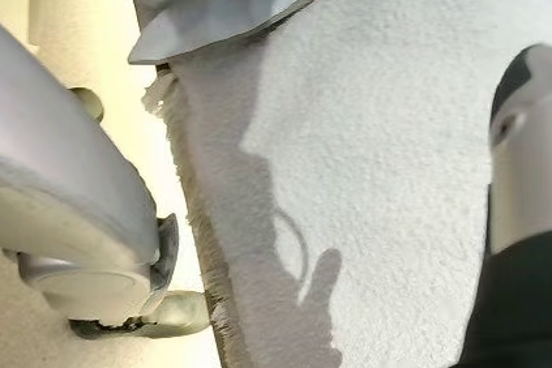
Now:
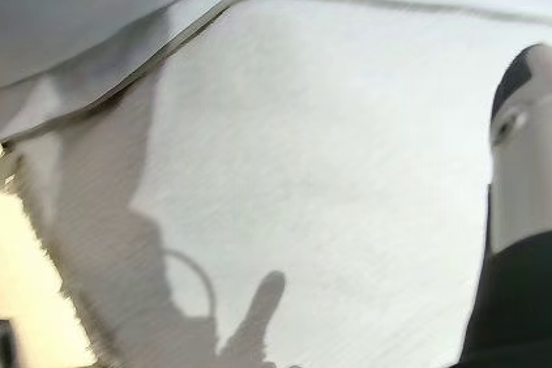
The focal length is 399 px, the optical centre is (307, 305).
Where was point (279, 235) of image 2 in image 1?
[418, 194]
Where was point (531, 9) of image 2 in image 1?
out of view
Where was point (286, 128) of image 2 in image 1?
[453, 74]
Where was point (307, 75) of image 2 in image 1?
[492, 14]
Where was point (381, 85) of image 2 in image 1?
out of view
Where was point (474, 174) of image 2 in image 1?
out of view
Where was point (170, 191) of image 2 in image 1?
[310, 130]
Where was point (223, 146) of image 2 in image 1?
[377, 88]
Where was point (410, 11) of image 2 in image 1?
out of view
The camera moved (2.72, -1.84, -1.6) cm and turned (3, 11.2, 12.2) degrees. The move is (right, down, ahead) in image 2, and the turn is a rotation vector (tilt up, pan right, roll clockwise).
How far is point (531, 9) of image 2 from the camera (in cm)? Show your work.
Match in image 1: out of view, so can't triangulate
Estimated depth ≈ 39.9 cm
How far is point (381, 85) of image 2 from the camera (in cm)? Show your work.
Match in image 1: out of view, so can't triangulate
Estimated depth ≈ 33.0 cm
